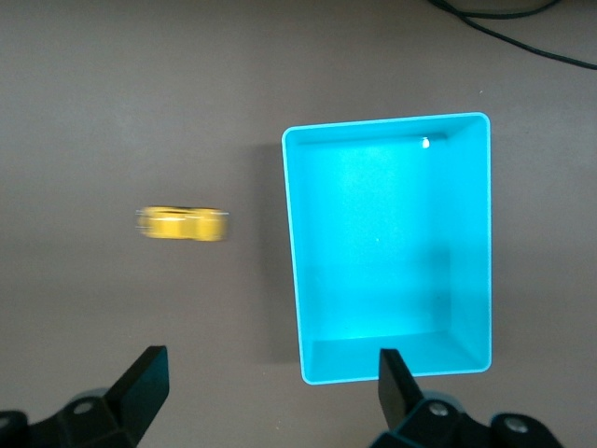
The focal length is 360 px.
Q: I'm about to grab the car. How wide is it? Answer in inches. Round it. Don't use digits.
A: two inches
Q: Okay, and how long is the car? Answer in inches. Round it. Don't use digits.
A: five inches
Q: What's the z-distance of the car from the camera? Answer in inches. Round it. Don't use digits.
A: twenty inches
